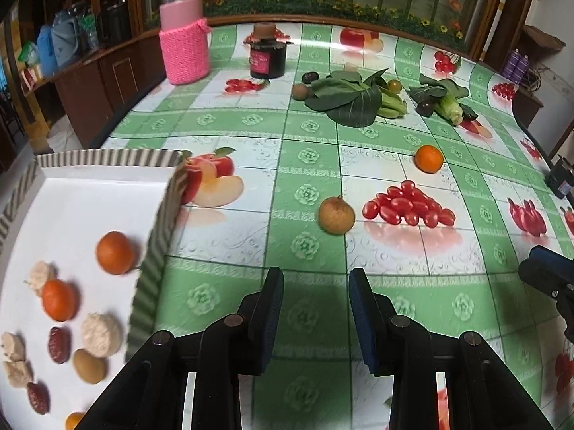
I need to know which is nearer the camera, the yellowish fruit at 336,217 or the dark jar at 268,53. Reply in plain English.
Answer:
When the yellowish fruit at 336,217 and the dark jar at 268,53 are compared by distance to the camera, the closer is the yellowish fruit.
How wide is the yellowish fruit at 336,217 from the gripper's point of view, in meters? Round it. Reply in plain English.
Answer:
The yellowish fruit at 336,217 measures 0.03 meters across.
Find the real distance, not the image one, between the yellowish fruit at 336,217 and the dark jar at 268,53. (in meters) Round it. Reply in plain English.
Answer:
The segment joining the yellowish fruit at 336,217 and the dark jar at 268,53 has a length of 0.28 meters.
